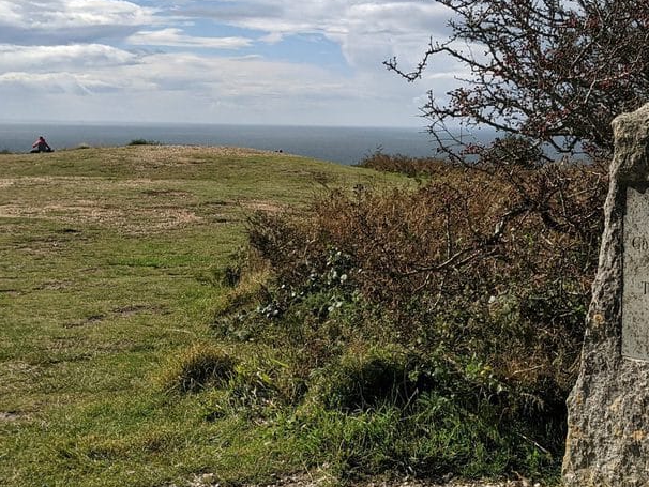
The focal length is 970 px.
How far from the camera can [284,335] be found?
959 cm

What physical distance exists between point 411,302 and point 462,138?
1.47m

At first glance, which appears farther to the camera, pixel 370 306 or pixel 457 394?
pixel 370 306

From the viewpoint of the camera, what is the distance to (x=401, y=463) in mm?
6367

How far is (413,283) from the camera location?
8.38m

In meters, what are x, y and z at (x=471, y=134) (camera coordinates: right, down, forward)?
(1.20, -0.89, 7.90)

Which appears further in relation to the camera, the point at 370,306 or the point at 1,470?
the point at 370,306

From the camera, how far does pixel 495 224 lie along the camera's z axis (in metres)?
8.13

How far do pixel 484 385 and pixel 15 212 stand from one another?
677 inches

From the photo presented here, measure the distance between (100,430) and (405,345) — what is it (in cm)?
252

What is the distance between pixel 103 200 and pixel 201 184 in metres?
4.01

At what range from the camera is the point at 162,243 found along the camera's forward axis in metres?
18.0

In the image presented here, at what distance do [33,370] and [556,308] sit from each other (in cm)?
521

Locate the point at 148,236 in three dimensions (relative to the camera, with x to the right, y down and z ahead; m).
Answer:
(-3.46, -0.14, 18.92)

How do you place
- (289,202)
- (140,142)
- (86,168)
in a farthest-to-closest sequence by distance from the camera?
(140,142)
(86,168)
(289,202)

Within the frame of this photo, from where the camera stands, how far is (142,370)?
370 inches

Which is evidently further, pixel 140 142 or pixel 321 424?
pixel 140 142

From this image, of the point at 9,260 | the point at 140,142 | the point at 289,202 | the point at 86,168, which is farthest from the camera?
the point at 140,142

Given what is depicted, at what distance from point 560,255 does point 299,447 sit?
2581mm

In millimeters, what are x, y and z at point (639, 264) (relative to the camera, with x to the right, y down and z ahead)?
(1643, 113, 5038)

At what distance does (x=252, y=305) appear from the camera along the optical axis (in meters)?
11.0

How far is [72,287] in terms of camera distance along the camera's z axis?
14.1 metres

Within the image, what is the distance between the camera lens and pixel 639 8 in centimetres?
707
